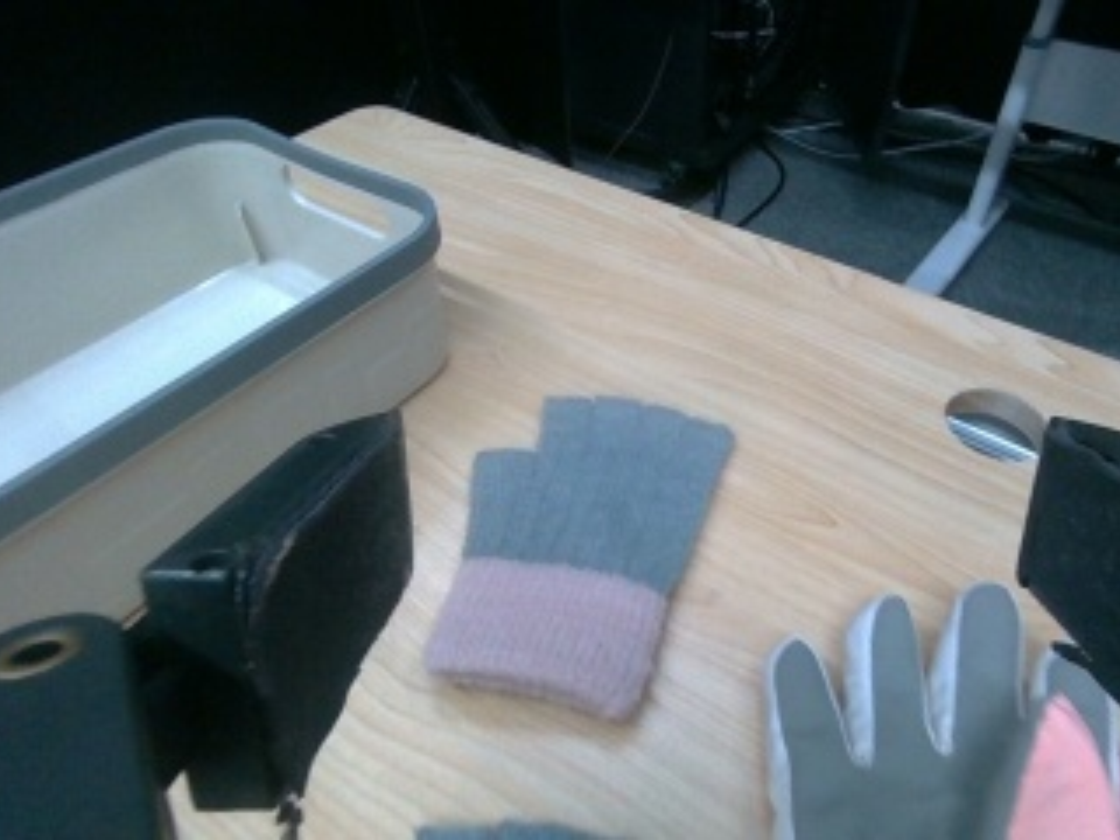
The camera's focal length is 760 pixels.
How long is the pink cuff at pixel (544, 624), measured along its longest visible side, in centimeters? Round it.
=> around 8 cm
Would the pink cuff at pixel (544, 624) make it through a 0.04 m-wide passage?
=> No
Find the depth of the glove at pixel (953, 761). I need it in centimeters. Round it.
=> Its depth is about 23 cm.
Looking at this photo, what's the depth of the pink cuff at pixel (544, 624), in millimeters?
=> Close to 280 mm.
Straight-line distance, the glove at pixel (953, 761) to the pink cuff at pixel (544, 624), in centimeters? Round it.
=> I get 14 cm.
